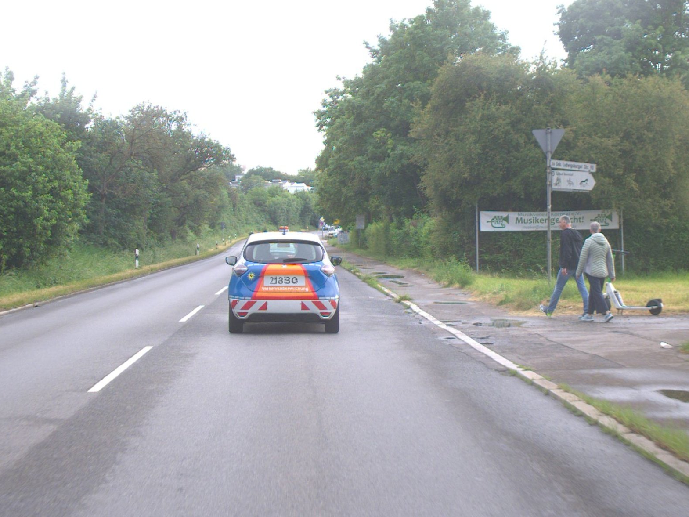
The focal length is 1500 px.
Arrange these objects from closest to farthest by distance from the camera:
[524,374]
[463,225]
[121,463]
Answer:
[121,463] < [524,374] < [463,225]

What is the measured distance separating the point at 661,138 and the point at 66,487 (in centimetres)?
4406

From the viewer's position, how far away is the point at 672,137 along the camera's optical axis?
51.1 meters

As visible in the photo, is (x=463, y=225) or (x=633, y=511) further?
(x=463, y=225)

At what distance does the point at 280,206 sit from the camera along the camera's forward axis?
2181 centimetres

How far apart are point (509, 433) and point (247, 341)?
10164mm

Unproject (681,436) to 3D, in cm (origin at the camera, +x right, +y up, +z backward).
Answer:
(231, -121, -1039)

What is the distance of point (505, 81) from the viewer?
169 ft

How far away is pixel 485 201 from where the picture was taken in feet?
171

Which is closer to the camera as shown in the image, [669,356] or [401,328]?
[669,356]

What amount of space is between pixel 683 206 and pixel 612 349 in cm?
3366

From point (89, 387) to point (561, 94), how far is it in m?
38.1

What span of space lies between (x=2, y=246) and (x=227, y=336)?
27.3 m

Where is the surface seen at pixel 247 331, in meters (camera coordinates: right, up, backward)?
(-1.42, -1.07, -22.13)

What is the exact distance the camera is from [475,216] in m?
55.8

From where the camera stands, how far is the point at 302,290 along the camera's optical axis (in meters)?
21.8

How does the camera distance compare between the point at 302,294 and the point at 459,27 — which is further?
the point at 459,27

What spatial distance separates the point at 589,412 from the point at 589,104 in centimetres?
4017

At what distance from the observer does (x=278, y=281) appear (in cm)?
2194

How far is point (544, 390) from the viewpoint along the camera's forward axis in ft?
49.1

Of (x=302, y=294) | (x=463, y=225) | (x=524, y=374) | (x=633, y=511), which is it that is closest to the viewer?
(x=633, y=511)

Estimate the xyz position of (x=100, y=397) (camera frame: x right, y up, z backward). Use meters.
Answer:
(-2.22, -1.26, -13.68)

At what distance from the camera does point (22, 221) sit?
155 feet
